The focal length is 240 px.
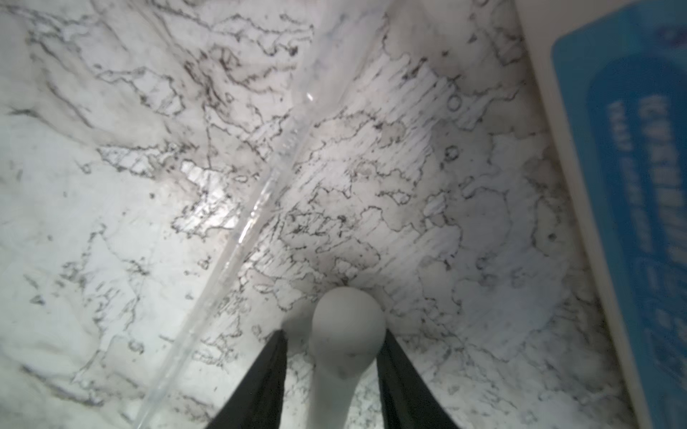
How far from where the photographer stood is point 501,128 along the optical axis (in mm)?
85

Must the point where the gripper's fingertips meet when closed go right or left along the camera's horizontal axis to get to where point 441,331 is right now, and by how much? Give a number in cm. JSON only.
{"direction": "right", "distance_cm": 4.6}

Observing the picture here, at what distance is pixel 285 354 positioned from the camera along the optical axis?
0.09 meters

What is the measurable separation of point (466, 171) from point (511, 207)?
2.3cm

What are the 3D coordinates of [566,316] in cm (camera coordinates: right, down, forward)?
(9.8, 4.4, 10.1)

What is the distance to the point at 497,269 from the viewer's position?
9.5cm

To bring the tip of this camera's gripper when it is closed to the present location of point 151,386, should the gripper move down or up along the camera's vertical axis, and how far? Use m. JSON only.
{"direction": "down", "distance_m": 0.020}

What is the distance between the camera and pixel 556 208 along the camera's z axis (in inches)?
3.59

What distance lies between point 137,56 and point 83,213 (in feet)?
0.18

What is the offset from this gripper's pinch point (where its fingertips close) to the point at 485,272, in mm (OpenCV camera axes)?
(61, -25, 1)

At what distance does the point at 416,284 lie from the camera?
0.311 ft

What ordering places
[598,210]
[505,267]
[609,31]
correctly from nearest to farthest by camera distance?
[609,31]
[598,210]
[505,267]

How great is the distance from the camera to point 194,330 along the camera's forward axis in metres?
0.10

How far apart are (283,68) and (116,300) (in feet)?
0.33

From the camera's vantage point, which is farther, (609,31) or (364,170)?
(364,170)

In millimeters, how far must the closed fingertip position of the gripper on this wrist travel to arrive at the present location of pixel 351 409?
36

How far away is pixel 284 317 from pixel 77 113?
0.10m

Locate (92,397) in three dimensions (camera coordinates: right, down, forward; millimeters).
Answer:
(-99, 74, 99)

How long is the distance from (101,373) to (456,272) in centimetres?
14.7

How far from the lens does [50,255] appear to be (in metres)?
0.09

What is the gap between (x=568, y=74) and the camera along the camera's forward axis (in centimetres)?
6.4

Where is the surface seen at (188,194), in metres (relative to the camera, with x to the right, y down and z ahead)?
(-0.051, -0.004, 0.085)

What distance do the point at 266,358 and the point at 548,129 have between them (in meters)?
0.12

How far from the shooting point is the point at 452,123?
0.08 m

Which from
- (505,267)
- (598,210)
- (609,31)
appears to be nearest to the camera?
(609,31)

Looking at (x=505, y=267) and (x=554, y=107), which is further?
(x=505, y=267)

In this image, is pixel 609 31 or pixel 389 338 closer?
pixel 609 31
